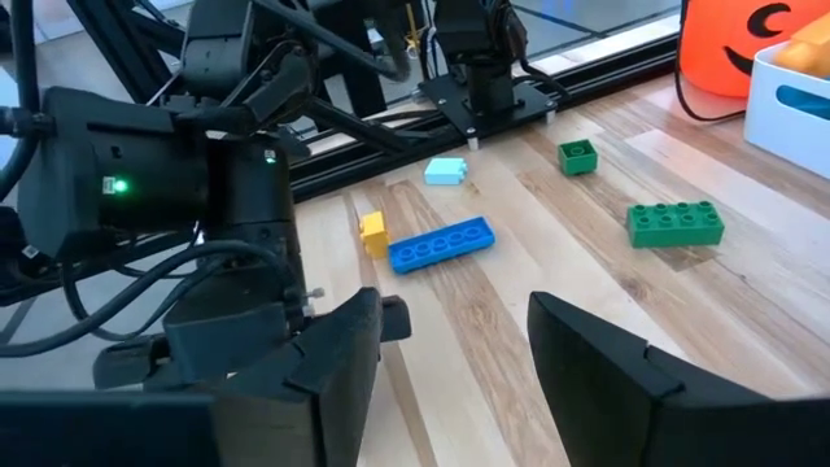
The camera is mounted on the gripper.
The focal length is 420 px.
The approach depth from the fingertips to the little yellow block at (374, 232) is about 0.27 meters.
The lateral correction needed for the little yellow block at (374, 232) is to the left.
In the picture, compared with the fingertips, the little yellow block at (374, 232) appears higher.
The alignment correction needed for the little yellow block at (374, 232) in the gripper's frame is 0.05 meters to the left and 0.08 meters down.
